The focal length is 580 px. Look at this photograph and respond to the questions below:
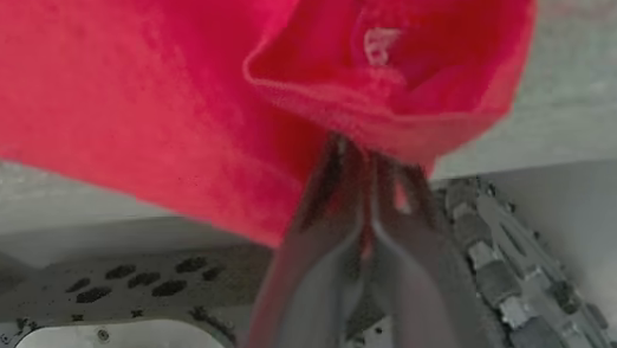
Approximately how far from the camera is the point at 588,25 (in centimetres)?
10.8

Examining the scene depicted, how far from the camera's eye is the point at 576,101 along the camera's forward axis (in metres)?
0.116

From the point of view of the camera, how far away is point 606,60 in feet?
0.364

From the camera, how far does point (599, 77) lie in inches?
4.43

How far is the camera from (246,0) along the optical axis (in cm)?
11.6

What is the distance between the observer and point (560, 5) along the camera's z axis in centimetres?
10.8

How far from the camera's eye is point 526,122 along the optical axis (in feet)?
0.396

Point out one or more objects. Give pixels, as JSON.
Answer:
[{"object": "garment", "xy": [421, 40]}]

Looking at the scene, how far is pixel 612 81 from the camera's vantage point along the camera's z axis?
112 mm
